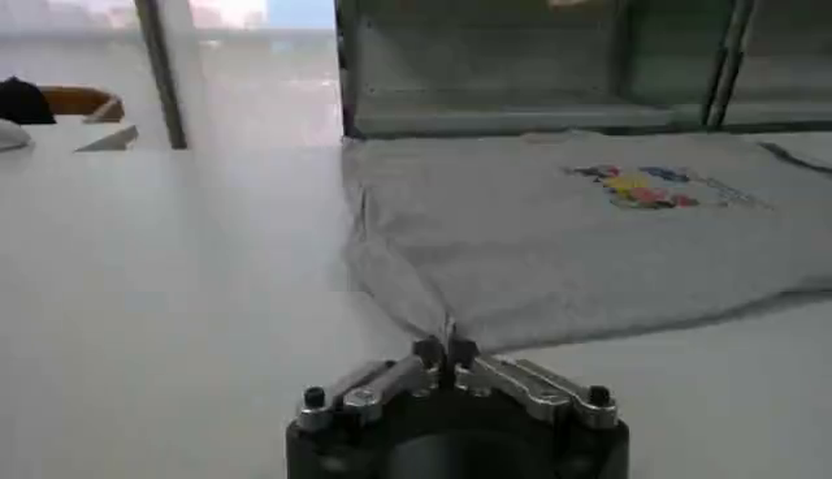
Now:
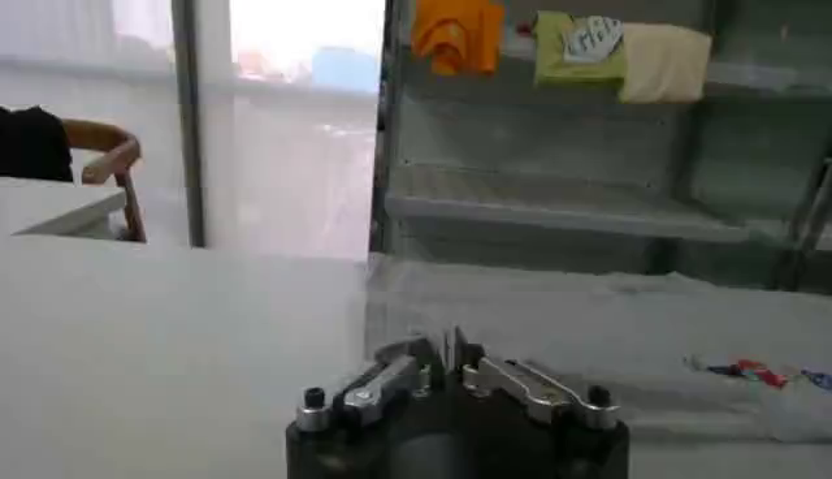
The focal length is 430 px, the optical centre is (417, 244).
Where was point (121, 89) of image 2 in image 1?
[89, 51]
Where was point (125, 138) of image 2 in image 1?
[106, 99]
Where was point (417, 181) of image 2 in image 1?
[382, 104]
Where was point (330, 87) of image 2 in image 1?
[291, 27]
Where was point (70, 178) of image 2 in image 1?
hidden
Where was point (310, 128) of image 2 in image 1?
[277, 70]
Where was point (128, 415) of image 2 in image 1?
[205, 212]
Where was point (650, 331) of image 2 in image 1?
[542, 160]
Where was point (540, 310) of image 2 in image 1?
[466, 157]
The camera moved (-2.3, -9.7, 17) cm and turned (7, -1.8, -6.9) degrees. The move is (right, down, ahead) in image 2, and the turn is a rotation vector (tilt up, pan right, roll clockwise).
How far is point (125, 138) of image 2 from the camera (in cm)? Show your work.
Same point in image 1: (106, 99)
Lens distortion: small
Without the rotation = (106, 99) rotated by (-7, 1.8, 6.9) degrees = (152, 125)
Shift in x = 152 - 125 = 27 px
Pixels from centre = 152 - 417 = -265 px
Depth = (focal length · move right - pixels from centre · move ahead) / shift = (430 · (-2.3) - (-265) · 17) / 27 = (-989 - (-4505)) / 27 = 3516 / 27 = 130.2 cm
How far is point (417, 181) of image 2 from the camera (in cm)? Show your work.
Same point in image 1: (382, 104)
Lens distortion: small
Without the rotation = (382, 104) rotated by (-7, 1.8, 6.9) degrees = (410, 158)
Shift in y = 158 - 181 = -23 px
Pixels from centre = 158 - 244 = -86 px
Depth = (focal length · move down - pixels from centre · move ahead) / shift = (430 · (-9.7) - (-86) · 17) / (-23) = (-4171 - (-1462)) / (-23) = -2709 / (-23) = 117.8 cm
